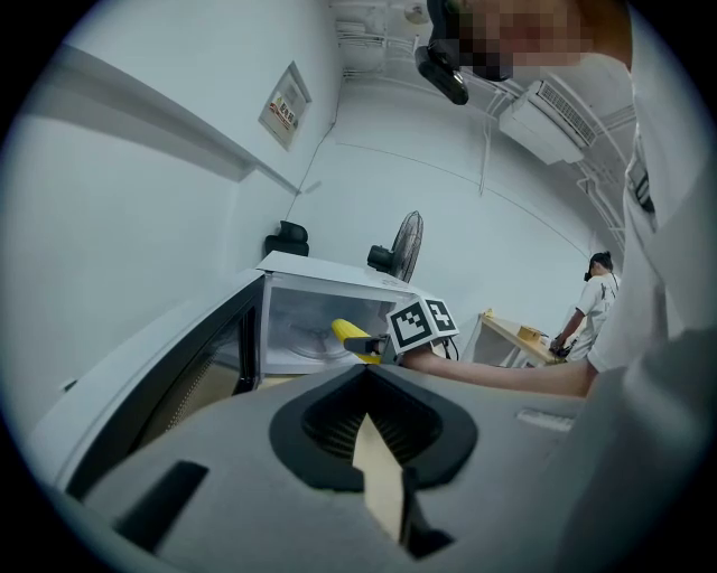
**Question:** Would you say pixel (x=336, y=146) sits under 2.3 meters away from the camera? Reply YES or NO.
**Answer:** YES

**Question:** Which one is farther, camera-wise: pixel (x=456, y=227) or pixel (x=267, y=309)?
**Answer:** pixel (x=456, y=227)

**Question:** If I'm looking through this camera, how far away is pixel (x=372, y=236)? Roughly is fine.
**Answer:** about 1.6 meters

